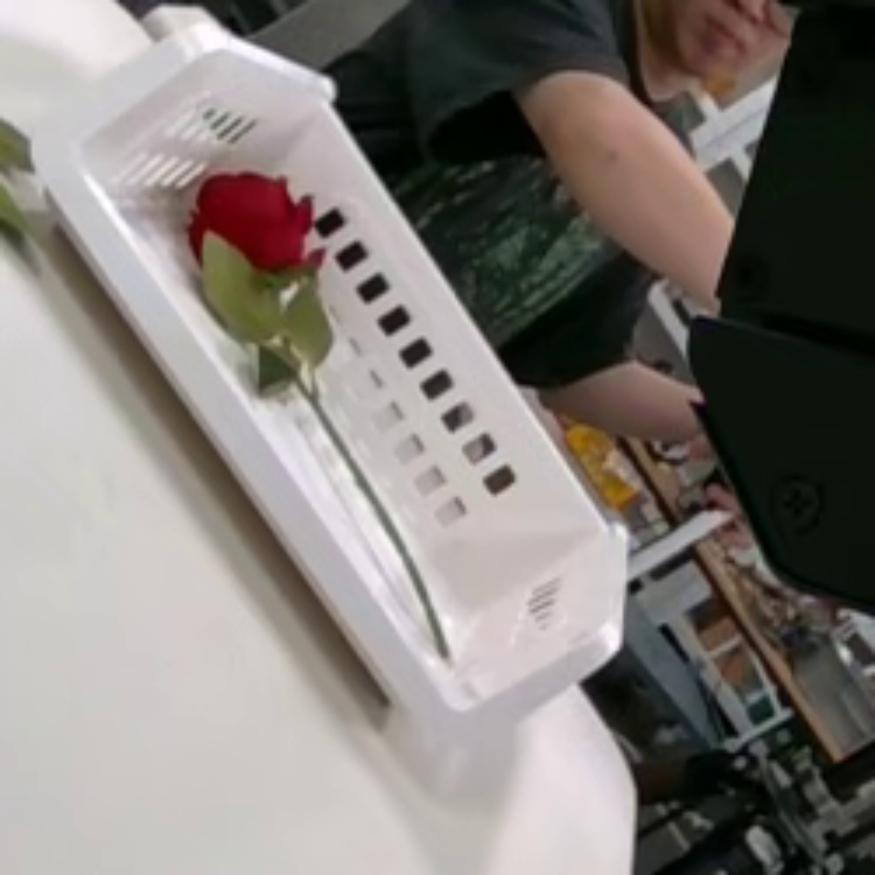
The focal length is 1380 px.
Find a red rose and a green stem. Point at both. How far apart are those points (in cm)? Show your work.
Red rose: pixel (264, 222), depth ≈ 78.5 cm
Green stem: pixel (306, 383), depth ≈ 81.0 cm
Offset in the image plane ≈ 9.3 cm
Depth offset = 81.0 - 78.5 = 2.5 cm
Straight-line distance = sqrt(offset in the image plane^2 + depth offset^2) = sqrt(9.3^2 + 2.5^2) = 9.6 cm
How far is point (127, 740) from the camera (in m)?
0.469
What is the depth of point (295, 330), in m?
0.787
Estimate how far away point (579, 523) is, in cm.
90.3
